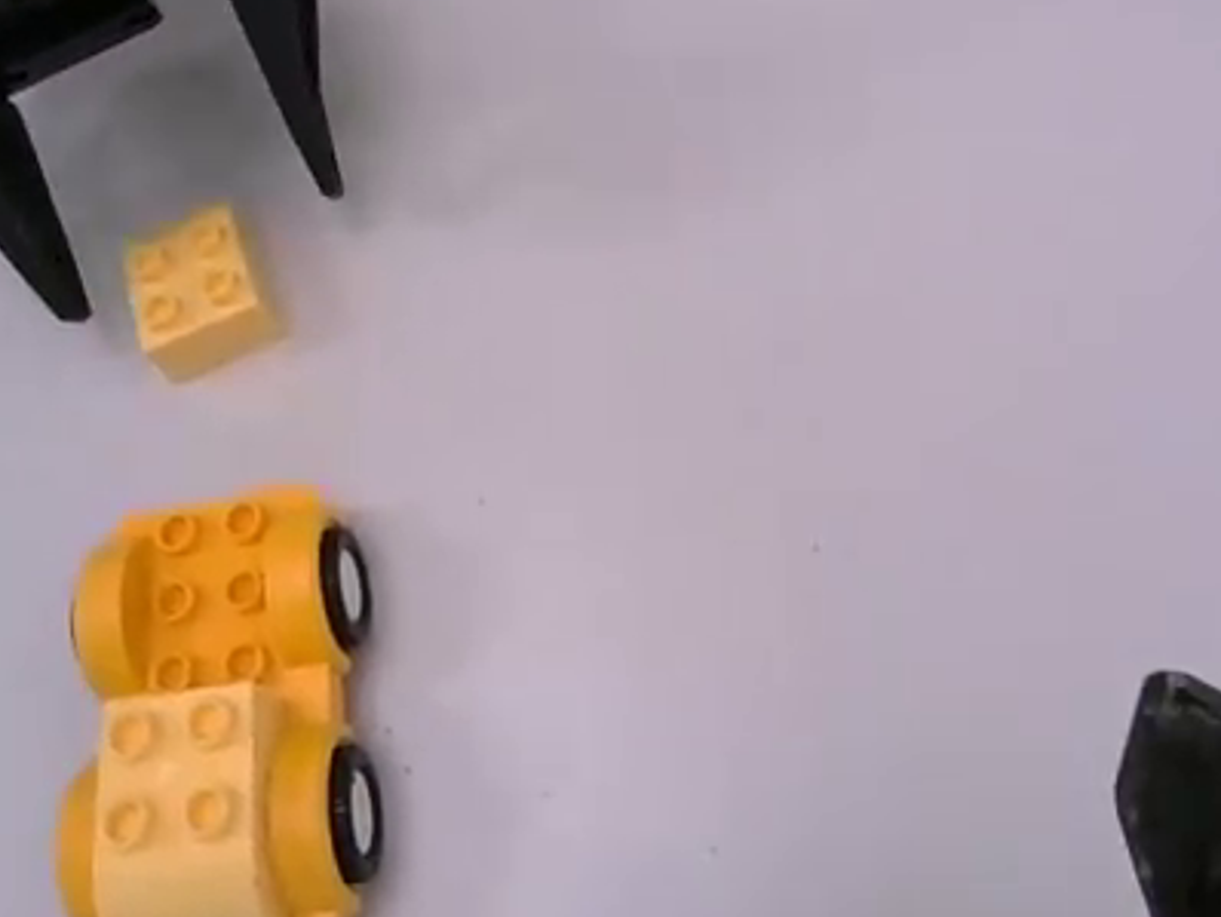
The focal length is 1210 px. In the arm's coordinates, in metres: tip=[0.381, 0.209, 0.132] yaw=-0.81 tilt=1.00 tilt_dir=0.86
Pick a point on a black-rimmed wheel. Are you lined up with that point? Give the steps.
Black-rimmed wheel: pixel (354, 777)
Going straight down, the gripper lands at: (677, 911)
Gap right in the picture ≈ -0.062 m
Gap up in the picture ≈ 0.025 m
Picture right, in the arm's axes = (cos(yaw), sin(yaw)) = (cos(-0.81), sin(-0.81)) = (0.689, -0.724)
Picture up, in the arm's axes = (-sin(yaw), cos(yaw)) = (0.724, 0.689)
Move = gap right · picture right + gap up · picture up = -0.062 · (0.689, -0.724) + 0.025 · (0.724, 0.689) = (-0.025, 0.062) m
Goal = tip + move = (0.381, 0.209) + (-0.025, 0.062) = (0.356, 0.271) m
Distance to move = √((-0.025)² + 0.062²) = 0.067 m
Lined up (within 0.02 m)? 0.067 ≥ 0.02, so no
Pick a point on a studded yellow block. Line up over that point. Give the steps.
Studded yellow block: pixel (204, 311)
Going straight down, the gripper lands at: (677, 911)
Gap right in the picture ≈ -0.109 m
Gap up in the picture ≈ 0.138 m
Picture right, in the arm's axes = (cos(yaw), sin(yaw)) = (cos(-0.81), sin(-0.81)) = (0.689, -0.724)
Picture up, in the arm's axes = (-sin(yaw), cos(yaw)) = (0.724, 0.689)
Move = gap right · picture right + gap up · picture up = -0.109 · (0.689, -0.724) + 0.138 · (0.724, 0.689) = (0.025, 0.174) m
Goal = tip + move = (0.381, 0.209) + (0.025, 0.174) = (0.406, 0.383) m
Distance to move = √(0.025² + 0.174²) = 0.176 m
Lined up already (within 0.02 m)? 0.176 ≥ 0.02, so no
